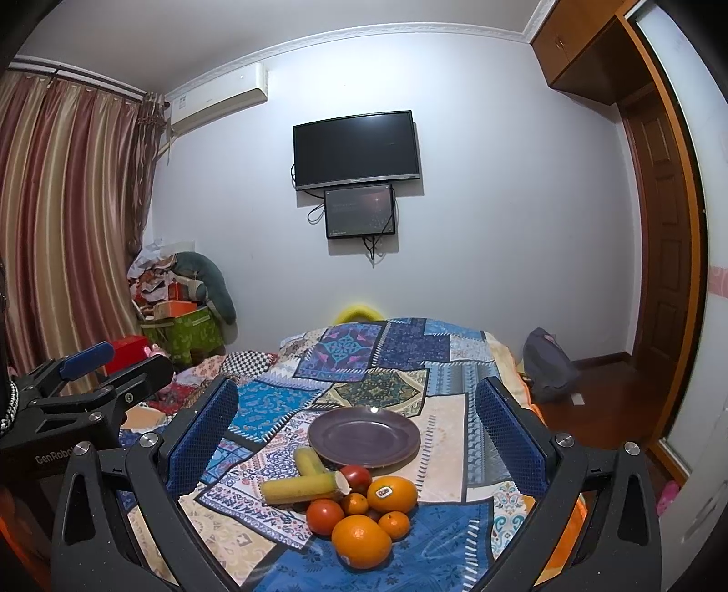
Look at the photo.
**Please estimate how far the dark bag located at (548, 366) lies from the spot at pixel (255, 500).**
1.59 meters

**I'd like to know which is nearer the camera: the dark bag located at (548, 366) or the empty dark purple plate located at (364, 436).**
The empty dark purple plate

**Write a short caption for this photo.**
Gripper jaws around a pile of produce on a patterned bed.

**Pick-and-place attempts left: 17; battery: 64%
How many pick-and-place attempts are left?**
17 attempts

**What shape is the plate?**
Round

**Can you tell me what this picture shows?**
A robot gripper reaches over a bed with a patchwork-patterned cover, where fruit, tomatoes and cut stalks lie in front of an empty plate, with two screens on the wall behind.

